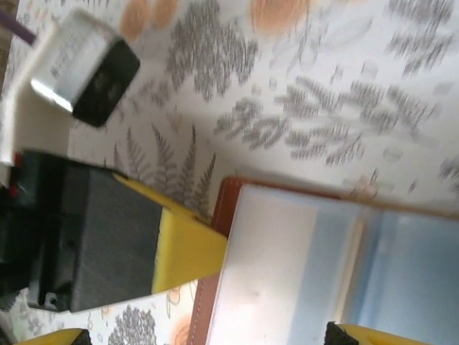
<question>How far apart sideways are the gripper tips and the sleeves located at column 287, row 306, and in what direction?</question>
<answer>3.3 cm right.</answer>
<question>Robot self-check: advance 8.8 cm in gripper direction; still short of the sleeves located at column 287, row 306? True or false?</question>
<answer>False.</answer>
